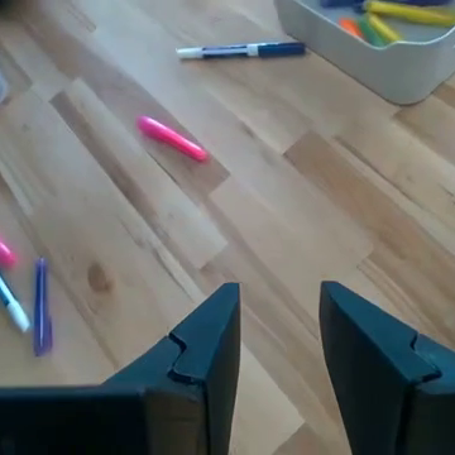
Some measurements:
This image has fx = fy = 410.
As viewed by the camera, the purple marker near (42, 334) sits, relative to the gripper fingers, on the left.
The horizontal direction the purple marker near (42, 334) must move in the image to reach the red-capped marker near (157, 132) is right.
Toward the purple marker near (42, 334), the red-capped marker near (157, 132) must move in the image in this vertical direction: down.
